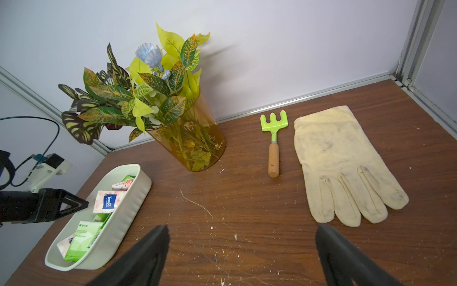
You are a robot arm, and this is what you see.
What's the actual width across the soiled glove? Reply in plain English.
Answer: About 0.15 metres.
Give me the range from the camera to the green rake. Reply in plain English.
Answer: The depth is 0.41 metres.
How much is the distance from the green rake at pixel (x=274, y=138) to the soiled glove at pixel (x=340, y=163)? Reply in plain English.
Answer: My estimate is 0.16 metres.
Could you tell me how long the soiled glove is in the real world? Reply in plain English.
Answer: Probably 0.24 metres.
